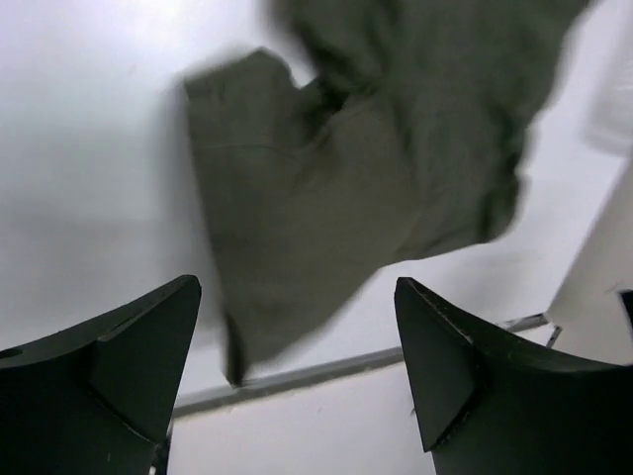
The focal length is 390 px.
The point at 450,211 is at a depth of 429 mm.
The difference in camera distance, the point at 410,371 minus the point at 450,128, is -262 mm.
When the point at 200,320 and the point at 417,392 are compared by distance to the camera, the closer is the point at 417,392.
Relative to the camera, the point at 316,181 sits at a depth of 318 mm.
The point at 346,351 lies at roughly 492 mm from the camera.
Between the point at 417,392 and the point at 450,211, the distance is 346 mm.
